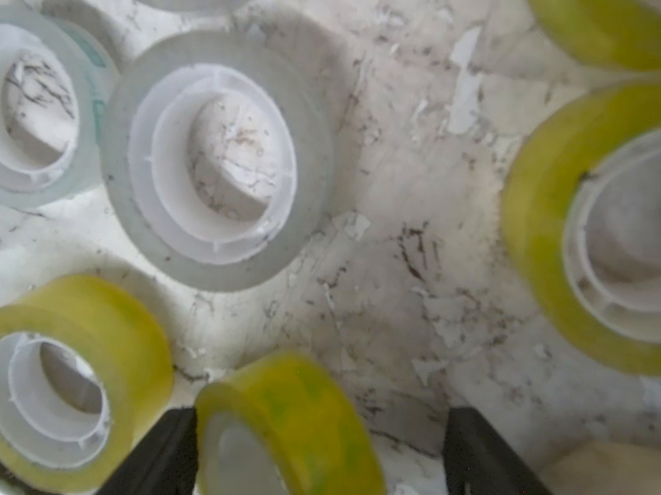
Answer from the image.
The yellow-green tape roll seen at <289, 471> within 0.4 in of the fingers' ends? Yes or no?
No.
